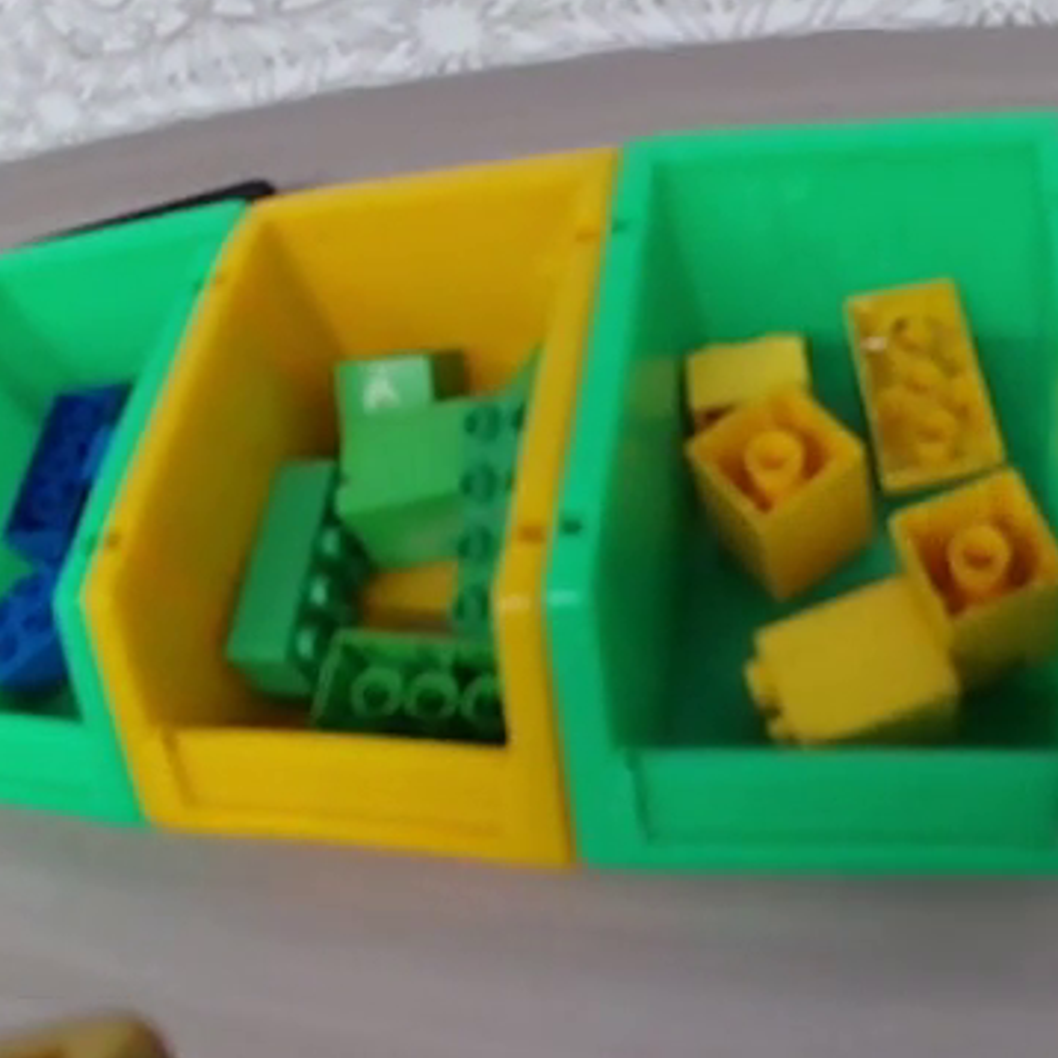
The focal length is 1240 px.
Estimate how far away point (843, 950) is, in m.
0.271
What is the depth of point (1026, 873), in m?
0.270
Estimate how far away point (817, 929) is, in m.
0.275
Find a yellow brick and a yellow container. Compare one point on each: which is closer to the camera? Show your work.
Yellow brick: at (781, 468), depth ≈ 30.5 cm
Yellow container: at (477, 258), depth ≈ 35.3 cm
Compare the depths: 30.5 < 35.3
Closer: yellow brick
